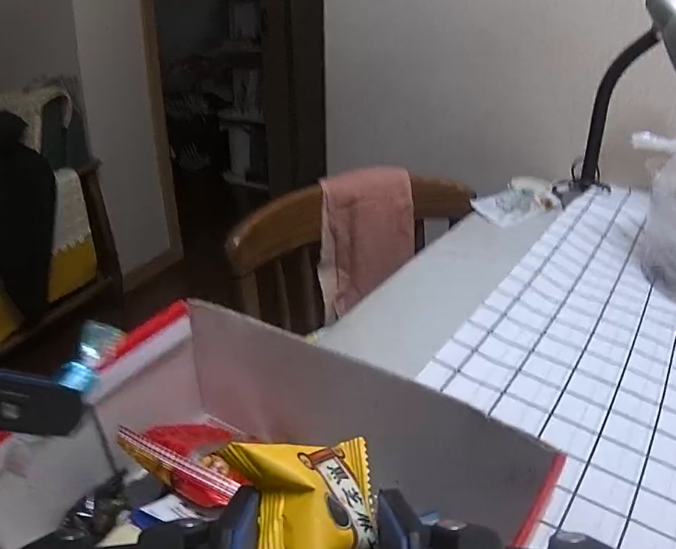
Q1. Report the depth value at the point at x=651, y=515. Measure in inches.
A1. 12.9

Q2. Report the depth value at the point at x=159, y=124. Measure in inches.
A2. 80.2

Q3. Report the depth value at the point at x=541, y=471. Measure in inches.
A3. 10.3

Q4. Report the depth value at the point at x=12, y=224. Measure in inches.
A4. 55.7

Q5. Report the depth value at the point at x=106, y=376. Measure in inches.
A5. 12.9

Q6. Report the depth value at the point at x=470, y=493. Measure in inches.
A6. 11.8

